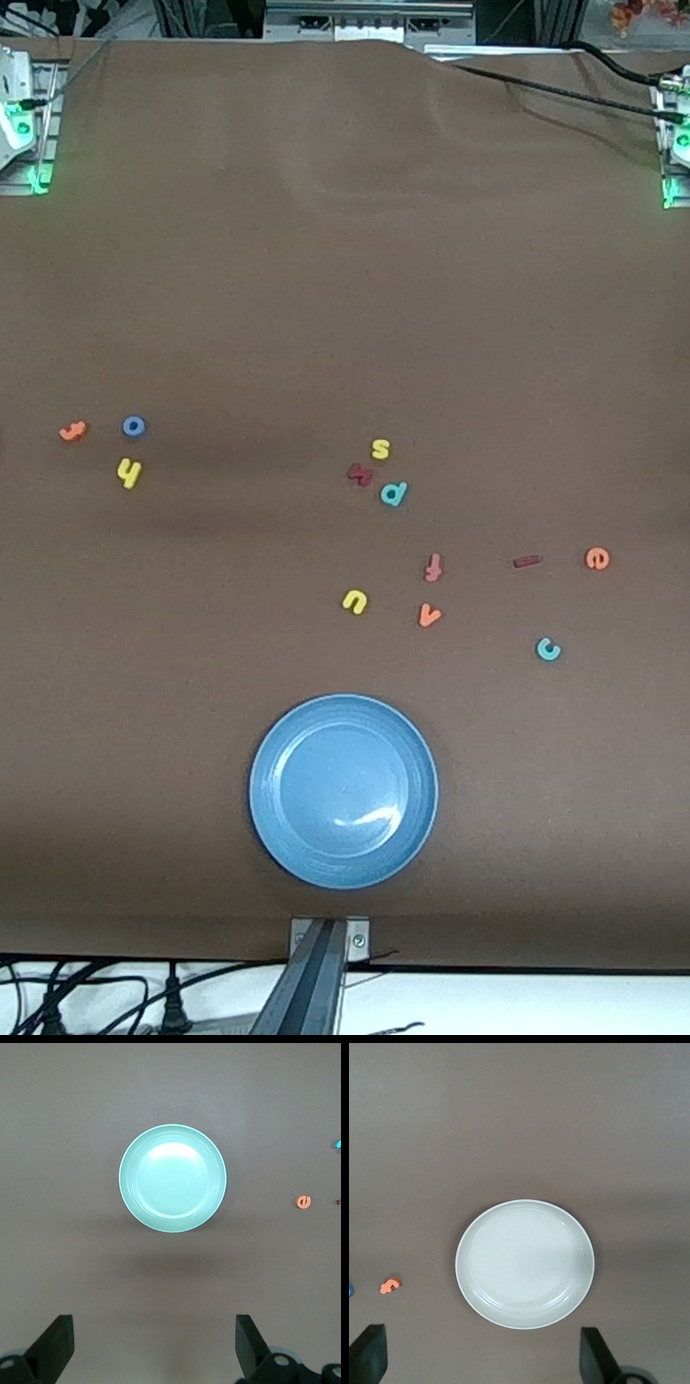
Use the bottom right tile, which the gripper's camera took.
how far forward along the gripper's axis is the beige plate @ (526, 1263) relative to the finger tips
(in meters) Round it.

~0.33 m

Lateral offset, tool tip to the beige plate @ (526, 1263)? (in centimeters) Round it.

right: 4 cm

